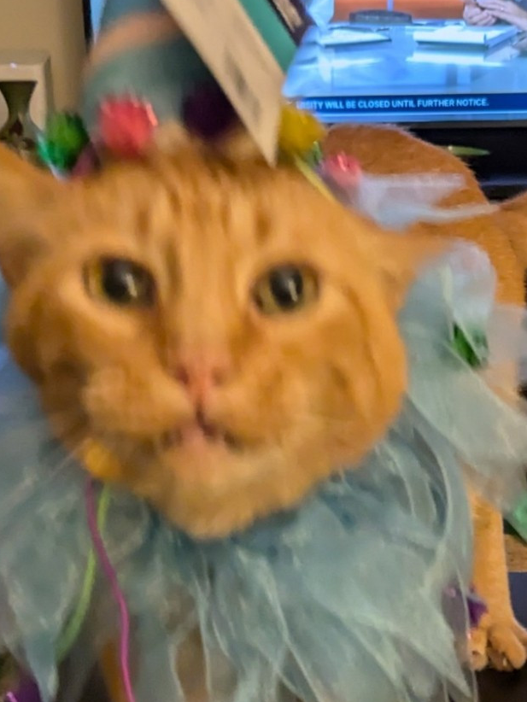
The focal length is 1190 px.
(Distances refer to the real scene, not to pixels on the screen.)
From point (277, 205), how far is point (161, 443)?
0.30ft

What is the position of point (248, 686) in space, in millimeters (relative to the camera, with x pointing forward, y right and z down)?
(465, -6, 134)

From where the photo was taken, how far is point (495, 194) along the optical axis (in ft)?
6.44

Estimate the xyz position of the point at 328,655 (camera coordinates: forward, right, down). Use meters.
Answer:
(0.47, 0.03, 0.12)

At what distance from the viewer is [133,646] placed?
0.48 metres

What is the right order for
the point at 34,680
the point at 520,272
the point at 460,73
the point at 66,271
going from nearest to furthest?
the point at 66,271 < the point at 34,680 < the point at 520,272 < the point at 460,73

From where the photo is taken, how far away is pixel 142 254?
1.36 feet

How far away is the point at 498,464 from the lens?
51cm

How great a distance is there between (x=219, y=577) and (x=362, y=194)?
0.16 meters

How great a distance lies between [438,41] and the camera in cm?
220

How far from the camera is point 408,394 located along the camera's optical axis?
468mm

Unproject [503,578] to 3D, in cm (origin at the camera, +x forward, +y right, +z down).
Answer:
(71, 15, 14)

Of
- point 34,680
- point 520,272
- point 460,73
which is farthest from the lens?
point 460,73

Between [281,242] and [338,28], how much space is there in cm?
188

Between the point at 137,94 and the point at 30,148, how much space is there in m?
0.08

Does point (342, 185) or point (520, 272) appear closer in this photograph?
point (342, 185)

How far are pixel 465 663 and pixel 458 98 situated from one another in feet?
5.94

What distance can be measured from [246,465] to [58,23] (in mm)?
2183

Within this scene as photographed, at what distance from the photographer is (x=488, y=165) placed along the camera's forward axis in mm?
2334

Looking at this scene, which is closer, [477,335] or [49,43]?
[477,335]

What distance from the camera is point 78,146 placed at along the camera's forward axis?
465 millimetres

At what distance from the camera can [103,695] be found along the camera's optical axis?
642 millimetres
